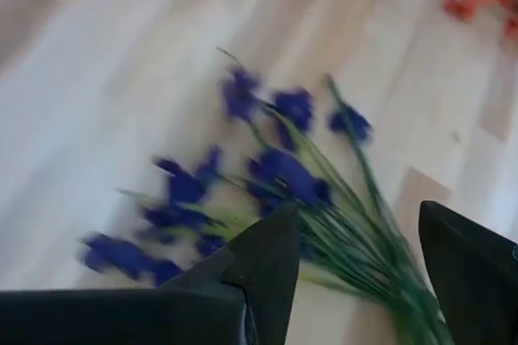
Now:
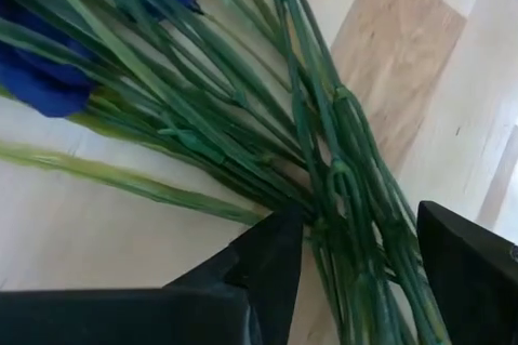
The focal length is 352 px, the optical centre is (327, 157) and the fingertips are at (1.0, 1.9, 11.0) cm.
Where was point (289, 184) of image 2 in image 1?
[377, 282]
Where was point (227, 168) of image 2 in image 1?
[351, 274]
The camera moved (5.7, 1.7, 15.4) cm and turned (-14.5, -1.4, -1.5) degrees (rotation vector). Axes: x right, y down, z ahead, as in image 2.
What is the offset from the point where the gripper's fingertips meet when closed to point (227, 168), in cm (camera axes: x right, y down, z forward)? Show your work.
In image 1: (351, 274)
Lens distortion: small
Corrected for the turn = (351, 274) rotated by (14.5, 1.4, 1.5) degrees = (357, 182)
Parallax in x = 357 - 227 = 130 px
Pixels from centre = 357 - 327 = 30 px
Depth = (focal length * move right - pixels from centre * move ahead) / parallax = (352 * 5.7 - 30 * 15.4) / 130 = (2006.4 - 462) / 130 = 1544.4 / 130 = 11.9 cm
Right of the camera = (x - centre x) * depth / focal length = (227 - 327) * 11.9 / 352 = -3.4 cm
Down from the camera = (y - centre y) * depth / focal length = (168 - 157) * 11.9 / 352 = 0.4 cm
From the fingertips = (right, down, depth) - fingertips = (-3.4, 0.4, 11.9) - (1.0, 1.9, 11.0) = (-4.4, -1.5, 0.9) cm
Between the fingers? maybe
